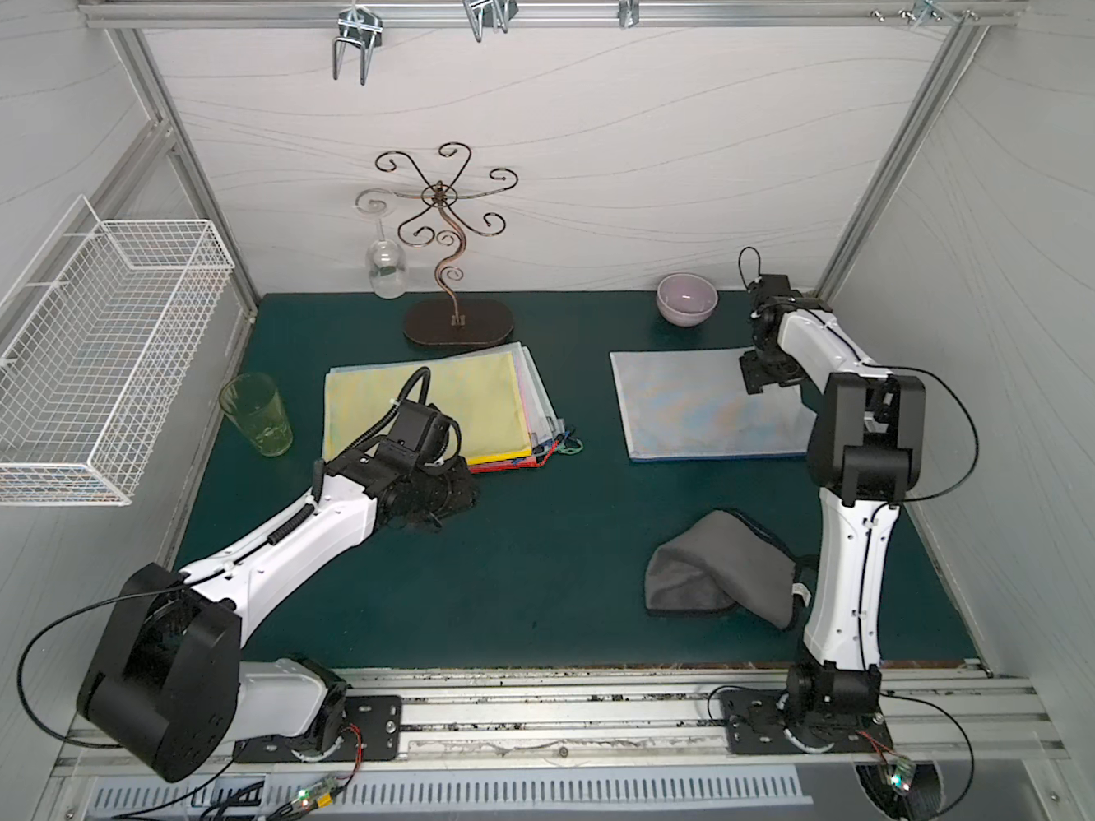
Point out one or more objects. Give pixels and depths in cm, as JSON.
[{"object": "hanging wine glass", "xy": [386, 258], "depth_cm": 97.0}, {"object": "green drinking glass", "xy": [252, 404], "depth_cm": 96.1}, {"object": "bronze scroll stand", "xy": [433, 325], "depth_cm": 117.3}, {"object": "purple bowl", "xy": [684, 299], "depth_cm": 120.3}]
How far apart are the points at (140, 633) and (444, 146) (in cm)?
80.9
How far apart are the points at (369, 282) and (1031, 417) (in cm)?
96.3
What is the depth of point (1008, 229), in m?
0.816
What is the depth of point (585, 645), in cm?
82.4
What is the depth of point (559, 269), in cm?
120.8
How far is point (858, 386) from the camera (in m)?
0.626
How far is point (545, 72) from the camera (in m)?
0.920
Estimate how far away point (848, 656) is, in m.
0.655
